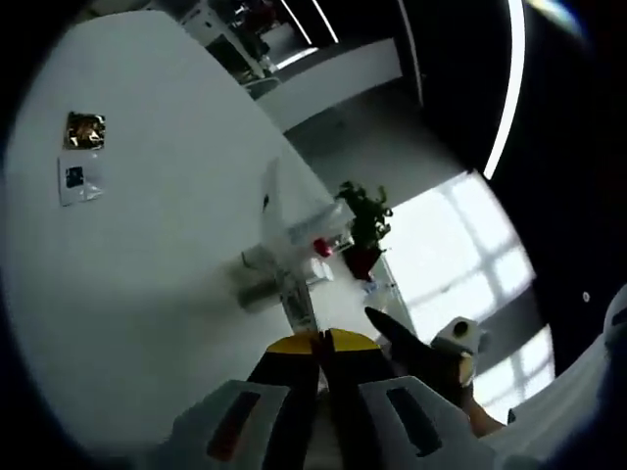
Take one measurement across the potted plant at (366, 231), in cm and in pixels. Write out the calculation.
Real size ≈ 43.8 cm
Edges: (362, 187), (371, 268)
Apparent size = √((371 − 362)² + (268 − 187)²) = 81 px
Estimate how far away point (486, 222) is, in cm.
199.0
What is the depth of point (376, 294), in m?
1.305
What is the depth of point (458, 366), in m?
0.181
